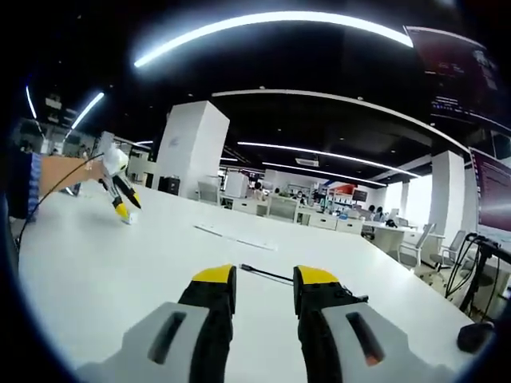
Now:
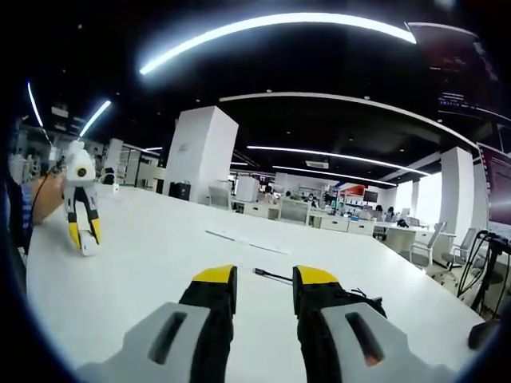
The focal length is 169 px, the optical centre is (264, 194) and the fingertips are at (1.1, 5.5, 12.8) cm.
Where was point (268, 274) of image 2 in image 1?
[255, 270]
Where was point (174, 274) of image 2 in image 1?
[165, 270]
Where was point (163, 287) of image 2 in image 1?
[155, 284]
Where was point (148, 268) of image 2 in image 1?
[139, 264]
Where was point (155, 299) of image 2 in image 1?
[148, 298]
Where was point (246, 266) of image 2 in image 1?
[237, 263]
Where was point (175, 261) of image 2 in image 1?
[164, 256]
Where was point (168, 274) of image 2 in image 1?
[157, 269]
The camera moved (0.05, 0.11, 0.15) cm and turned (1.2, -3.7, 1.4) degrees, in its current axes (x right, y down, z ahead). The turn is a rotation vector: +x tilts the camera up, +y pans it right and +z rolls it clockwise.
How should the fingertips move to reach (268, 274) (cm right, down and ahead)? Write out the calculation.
Match in image 1: (255, 270)
Lens distortion: small
Corrected for the turn = (255, 270) rotated by (-1.2, 3.7, -1.4) degrees = (268, 274)
Disparity in x = 268 - 268 = 0 px, too small to triangulate
Estimated depth: about 31.6 cm
Right of the camera: about 0.8 cm
Down from the camera: about 16.2 cm
From the fingertips = (right, down, depth) - fingertips = (0.8, 16.2, 31.6) - (1.1, 5.5, 12.8) = (-0.3, 10.7, 18.8) cm
Would closing now pinch that exact spot? no
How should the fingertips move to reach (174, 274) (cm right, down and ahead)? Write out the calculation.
Match in image 1: (165, 270)
Lens distortion: too large to triangulate
Estimated depth: about 23.5 cm
Right of the camera: about -15.4 cm
Down from the camera: about 13.7 cm
From the fingertips = (right, down, depth) - fingertips = (-15.4, 13.7, 23.5) - (1.1, 5.5, 12.8) = (-16.5, 8.2, 10.7) cm
Would closing now pinch that exact spot? no
